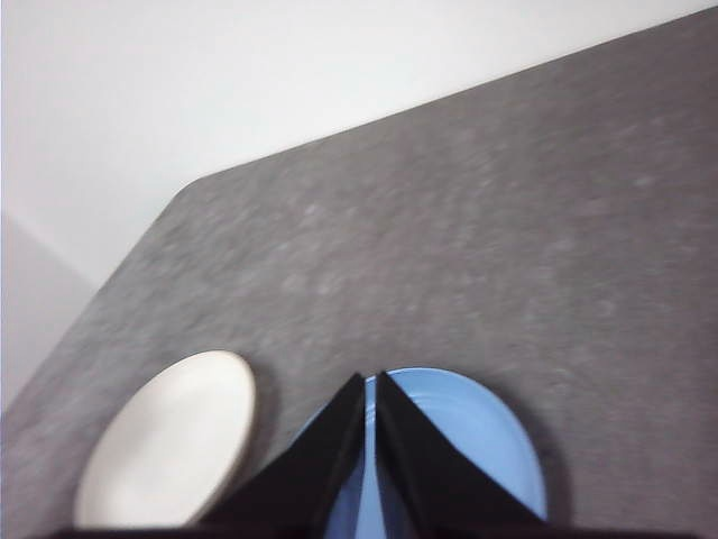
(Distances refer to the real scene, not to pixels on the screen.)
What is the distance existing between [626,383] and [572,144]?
278mm

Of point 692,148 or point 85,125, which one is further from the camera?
point 85,125

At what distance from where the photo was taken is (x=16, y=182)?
1.137m

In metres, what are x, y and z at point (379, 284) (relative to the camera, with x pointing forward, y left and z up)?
(0.514, -0.012, -0.017)

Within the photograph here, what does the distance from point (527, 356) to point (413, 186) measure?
29.0 cm

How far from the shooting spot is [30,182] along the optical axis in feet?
3.690

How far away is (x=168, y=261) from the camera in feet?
2.627

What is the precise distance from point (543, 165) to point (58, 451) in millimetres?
628

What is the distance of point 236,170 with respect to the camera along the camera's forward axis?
93.1 cm

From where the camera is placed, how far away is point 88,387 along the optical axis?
2.145ft

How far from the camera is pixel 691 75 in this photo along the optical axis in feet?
1.631

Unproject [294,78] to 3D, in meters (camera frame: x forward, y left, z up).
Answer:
(0.776, 0.113, 0.291)

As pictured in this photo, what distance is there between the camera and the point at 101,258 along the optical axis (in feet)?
4.340

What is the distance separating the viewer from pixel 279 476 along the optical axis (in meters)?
0.078

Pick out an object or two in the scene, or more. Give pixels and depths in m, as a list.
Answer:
- blue plate (494, 439): 0.339 m
- white plate (169, 439): 0.505 m

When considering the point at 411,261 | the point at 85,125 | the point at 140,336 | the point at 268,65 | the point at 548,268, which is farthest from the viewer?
the point at 85,125

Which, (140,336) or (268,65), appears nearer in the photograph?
(140,336)

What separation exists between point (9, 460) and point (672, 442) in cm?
72.0
